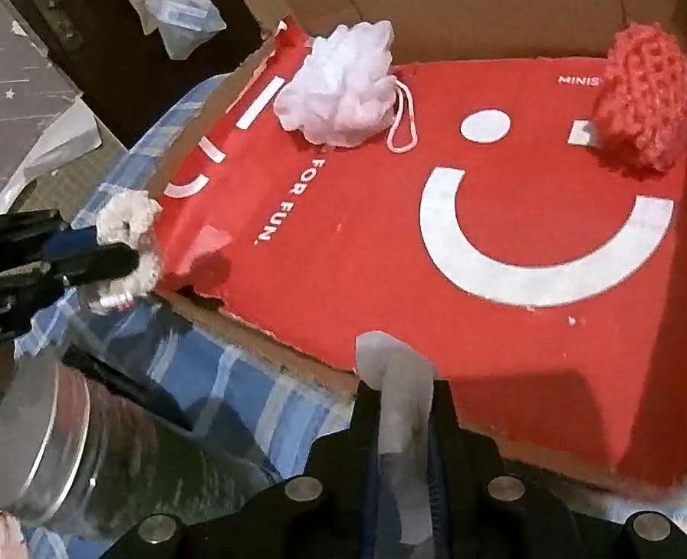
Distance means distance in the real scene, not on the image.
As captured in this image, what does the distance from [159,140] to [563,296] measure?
550 mm

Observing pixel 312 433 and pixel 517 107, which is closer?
pixel 312 433

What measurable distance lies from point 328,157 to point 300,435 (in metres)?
0.204

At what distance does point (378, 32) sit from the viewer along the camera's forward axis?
0.945ft

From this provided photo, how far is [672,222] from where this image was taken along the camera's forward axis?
18.1 cm

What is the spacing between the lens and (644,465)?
0.438 ft

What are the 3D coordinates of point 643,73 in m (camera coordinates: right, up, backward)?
(0.141, 0.100, -0.178)

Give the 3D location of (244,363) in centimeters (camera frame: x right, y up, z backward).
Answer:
(-5.5, -4.6, -25.6)

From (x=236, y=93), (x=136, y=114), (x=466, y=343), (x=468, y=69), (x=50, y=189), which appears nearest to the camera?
(x=466, y=343)

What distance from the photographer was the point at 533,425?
0.548ft

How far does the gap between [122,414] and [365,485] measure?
0.100 meters

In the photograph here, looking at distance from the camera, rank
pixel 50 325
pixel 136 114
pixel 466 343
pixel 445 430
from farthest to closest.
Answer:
pixel 136 114 → pixel 50 325 → pixel 466 343 → pixel 445 430

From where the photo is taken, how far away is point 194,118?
13.55 inches

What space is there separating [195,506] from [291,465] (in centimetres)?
6.8

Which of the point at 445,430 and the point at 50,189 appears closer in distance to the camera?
the point at 445,430

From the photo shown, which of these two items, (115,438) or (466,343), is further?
(466,343)

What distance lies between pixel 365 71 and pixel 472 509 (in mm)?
275

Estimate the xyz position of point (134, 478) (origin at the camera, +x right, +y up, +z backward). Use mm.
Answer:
(-70, -64, -134)

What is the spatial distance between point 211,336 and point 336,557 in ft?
0.757

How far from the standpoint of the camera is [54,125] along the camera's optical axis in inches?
42.76

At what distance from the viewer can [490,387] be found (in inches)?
7.30

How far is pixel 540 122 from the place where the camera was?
258 millimetres

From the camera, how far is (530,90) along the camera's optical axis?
0.906ft
